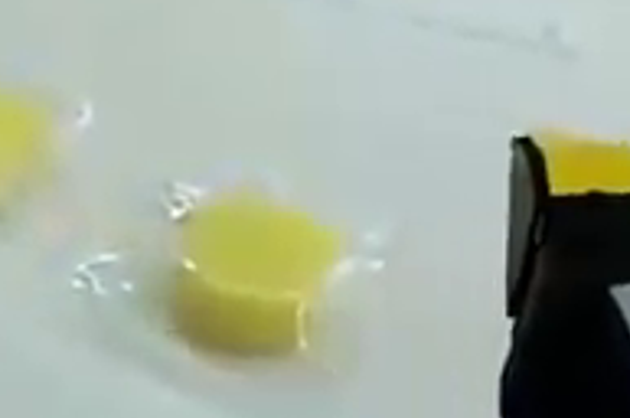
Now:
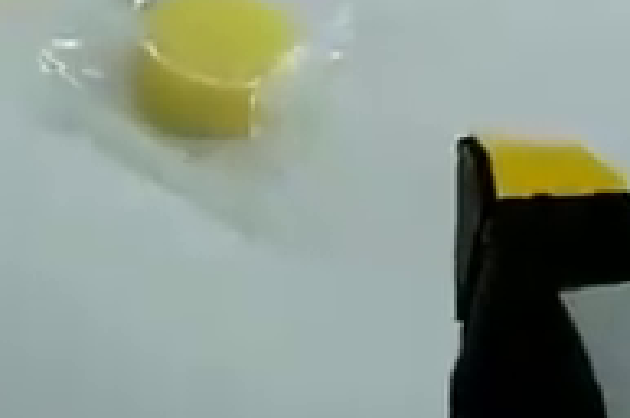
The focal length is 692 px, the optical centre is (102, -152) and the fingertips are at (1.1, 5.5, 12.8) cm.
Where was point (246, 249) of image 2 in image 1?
out of view
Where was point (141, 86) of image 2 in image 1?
[181, 302]
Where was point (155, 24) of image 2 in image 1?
[191, 238]
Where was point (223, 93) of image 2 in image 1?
[269, 306]
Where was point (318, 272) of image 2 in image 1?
out of view
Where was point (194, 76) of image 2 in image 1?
[237, 290]
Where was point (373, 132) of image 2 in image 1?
[419, 335]
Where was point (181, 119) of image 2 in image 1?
[224, 334]
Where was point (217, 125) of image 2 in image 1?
[262, 339]
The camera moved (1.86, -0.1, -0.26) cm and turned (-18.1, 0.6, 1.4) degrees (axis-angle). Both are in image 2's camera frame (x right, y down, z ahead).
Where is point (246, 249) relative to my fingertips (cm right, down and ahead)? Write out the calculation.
In image 1: out of view, so can't triangulate
Estimated depth: about 26.6 cm
Right of the camera: about 6.4 cm
Down from the camera: about 17.9 cm
From the fingertips = (right, down, depth) - fingertips = (6.4, 17.9, 26.6) - (1.1, 5.5, 12.8) = (5.3, 12.4, 13.8) cm
Between the fingers? no
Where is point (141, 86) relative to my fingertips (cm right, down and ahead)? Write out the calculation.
In image 1: (181, 302)
Lens distortion: too large to triangulate
Estimated depth: about 34.2 cm
Right of the camera: about 2.0 cm
Down from the camera: about 12.3 cm
From the fingertips = (right, down, depth) - fingertips = (2.0, 12.3, 34.2) - (1.1, 5.5, 12.8) = (0.9, 6.8, 21.4) cm
Between the fingers? no
